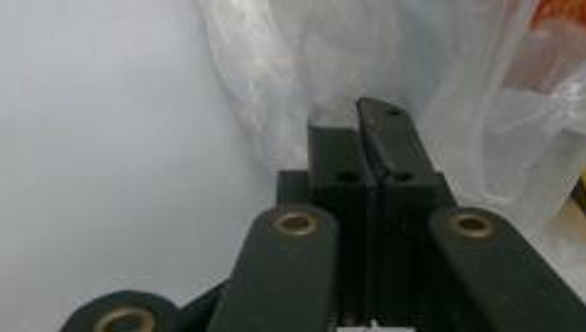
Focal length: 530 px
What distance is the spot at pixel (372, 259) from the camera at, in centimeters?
9.0 centimeters

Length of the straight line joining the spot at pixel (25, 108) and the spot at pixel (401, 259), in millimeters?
138 millimeters

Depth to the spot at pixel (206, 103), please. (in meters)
0.191 meters

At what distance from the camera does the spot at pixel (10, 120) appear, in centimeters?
16.9 centimeters

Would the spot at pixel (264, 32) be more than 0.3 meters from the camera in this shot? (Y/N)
N

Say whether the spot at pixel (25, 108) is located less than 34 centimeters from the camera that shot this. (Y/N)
Y

